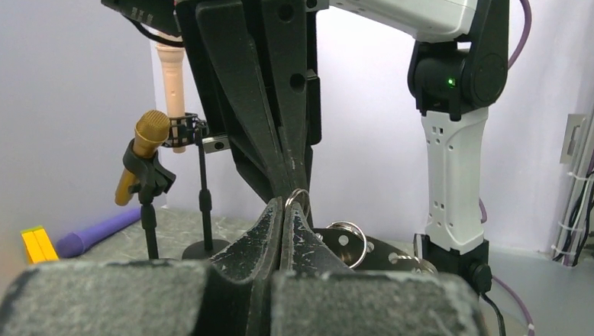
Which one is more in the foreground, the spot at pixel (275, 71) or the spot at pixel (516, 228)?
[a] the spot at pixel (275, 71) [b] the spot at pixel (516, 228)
a
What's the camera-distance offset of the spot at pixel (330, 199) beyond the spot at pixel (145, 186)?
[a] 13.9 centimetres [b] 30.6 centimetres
b
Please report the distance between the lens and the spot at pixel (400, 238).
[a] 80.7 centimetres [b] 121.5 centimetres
a
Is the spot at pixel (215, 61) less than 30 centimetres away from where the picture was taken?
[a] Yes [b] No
a
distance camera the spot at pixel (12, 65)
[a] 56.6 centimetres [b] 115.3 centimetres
a
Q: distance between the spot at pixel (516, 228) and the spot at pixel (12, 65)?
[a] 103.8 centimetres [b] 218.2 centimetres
a
